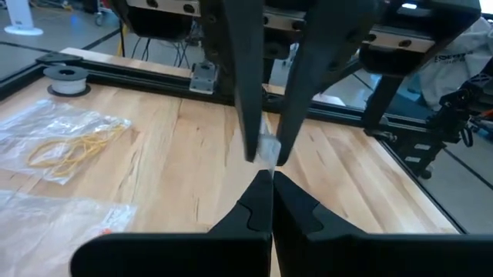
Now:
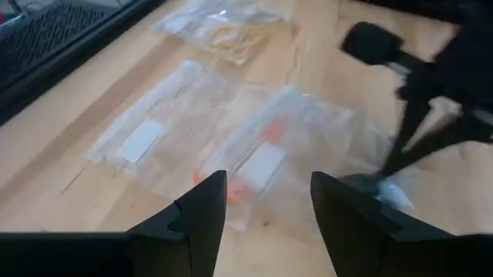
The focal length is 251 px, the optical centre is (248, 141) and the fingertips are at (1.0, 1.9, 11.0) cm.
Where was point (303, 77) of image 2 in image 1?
[138, 182]
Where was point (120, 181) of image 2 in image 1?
out of view
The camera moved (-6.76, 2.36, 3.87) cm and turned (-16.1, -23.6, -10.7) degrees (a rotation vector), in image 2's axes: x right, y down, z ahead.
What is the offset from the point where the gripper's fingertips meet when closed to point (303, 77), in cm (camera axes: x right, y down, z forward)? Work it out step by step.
Same point in image 1: (138, 182)
Lens distortion: small
Corrected for the turn = (138, 182) rotated by (16.1, 23.6, 10.7) degrees = (249, 100)
Parallax in x = 249 - 303 = -54 px
Pixels from centre = 249 - 248 = 1 px
Depth = (focal length * move right - pixels from centre * move ahead) / parallax = (251 * (-6.76) - 1 * 3.87) / (-54) = (-1696.76 - 3.87) / (-54) = -1700.63 / (-54) = 31.5 cm
Right of the camera = (x - centre x) * depth / focal length = (303 - 248) * 31.5 / 251 = 6.9 cm
Down from the camera = (y - centre y) * depth / focal length = (77 - 141) * 31.5 / 251 = -8.0 cm
From the fingertips = (right, down, depth) - fingertips = (6.9, -8.0, 31.5) - (1.0, 1.9, 11.0) = (5.9, -9.9, 20.5) cm
Would the fingertips close on that exact spot? no
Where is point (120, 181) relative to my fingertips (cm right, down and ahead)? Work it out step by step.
Same point in image 1: out of view, so can't triangulate
Depth by eye ~ 20.5 cm
Right of the camera = (x - centre x) * depth / focal length = (120 - 248) * 20.5 / 251 = -10.5 cm
Down from the camera = (y - centre y) * depth / focal length = (181 - 141) * 20.5 / 251 = 3.3 cm
From the fingertips = (right, down, depth) - fingertips = (-10.5, 3.3, 20.5) - (1.0, 1.9, 11.0) = (-11.5, 1.4, 9.5) cm
Would the fingertips close on that exact spot? no
